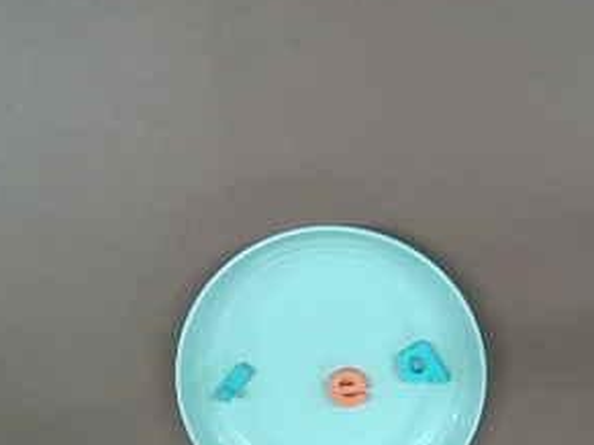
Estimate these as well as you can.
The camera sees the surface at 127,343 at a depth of 53.9 cm.
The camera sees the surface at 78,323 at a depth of 54.0 cm.
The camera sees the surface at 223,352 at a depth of 52.4 cm.
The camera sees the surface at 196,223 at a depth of 52.2 cm.
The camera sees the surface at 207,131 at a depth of 51.4 cm.
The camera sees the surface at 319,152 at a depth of 50.8 cm.
